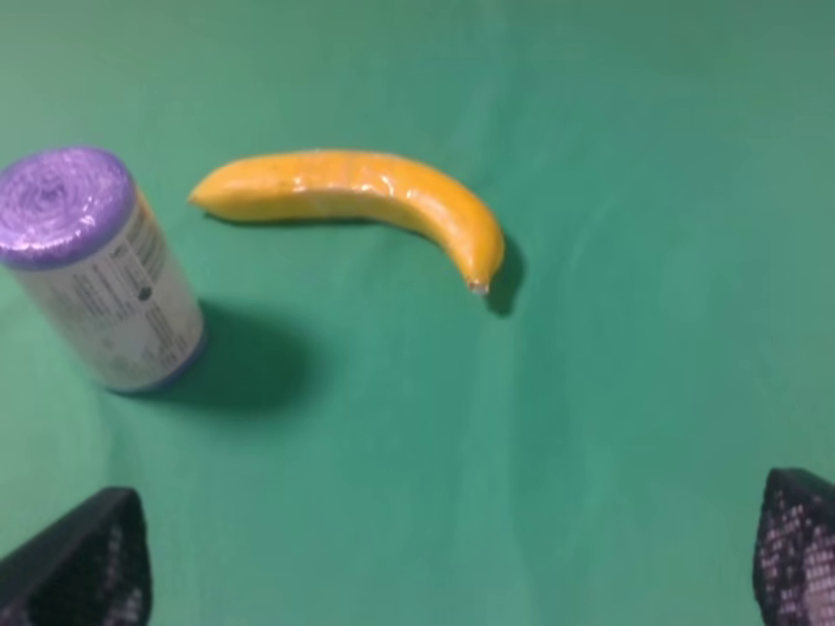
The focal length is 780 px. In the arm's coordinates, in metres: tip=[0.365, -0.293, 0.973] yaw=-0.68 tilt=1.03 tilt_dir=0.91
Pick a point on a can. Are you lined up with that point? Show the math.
Can: at (98, 270)
Where the gripper would land if it went straight down: below the image
Offset right in the image ≈ -0.136 m
Offset up in the image ≈ 0.162 m
Image right, in the arm's axes = (cos(yaw), sin(yaw)) = (cos(-0.68), sin(-0.68)) = (0.778, -0.629)
Image up, in the arm's axes = (-sin(yaw), cos(yaw)) = (0.629, 0.778)
Move = offset right * image right + offset up * image up = -0.136 * (0.778, -0.629) + 0.162 * (0.629, 0.778) = (-0.004, 0.212) m
Target = tip + move = (0.365, -0.293) + (-0.004, 0.212) = (0.361, -0.081) m
Distance to move = sqrt((-0.004)^2 + 0.212^2) = 0.212 m
Lined up (within 0.02 m)? 0.212 >= 0.02, so no
